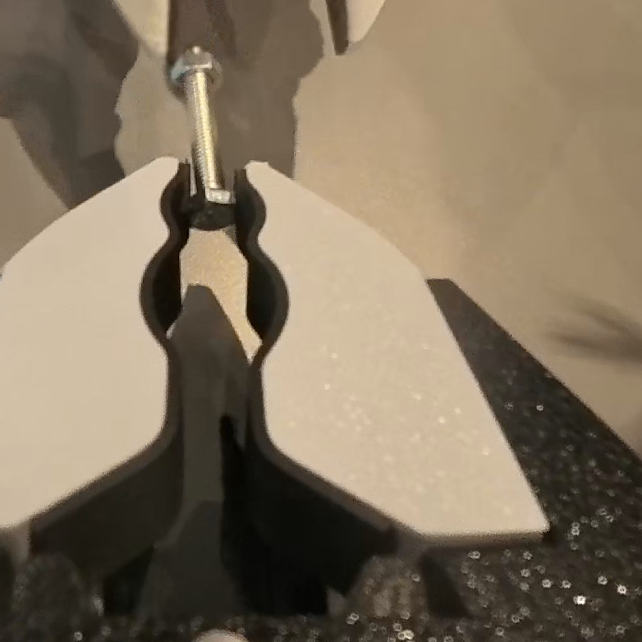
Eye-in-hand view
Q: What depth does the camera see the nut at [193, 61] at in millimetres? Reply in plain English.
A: 130 mm from the camera.
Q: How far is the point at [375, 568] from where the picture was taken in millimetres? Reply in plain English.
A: 67 mm.
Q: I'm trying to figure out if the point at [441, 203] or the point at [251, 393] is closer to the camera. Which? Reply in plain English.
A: That would be the point at [251, 393].
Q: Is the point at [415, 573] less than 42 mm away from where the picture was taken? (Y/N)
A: N.
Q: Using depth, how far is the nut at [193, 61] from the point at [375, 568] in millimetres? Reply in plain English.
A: Roughly 105 mm in a straight line.
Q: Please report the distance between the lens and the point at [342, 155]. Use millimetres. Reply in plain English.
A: I'd say 187 mm.
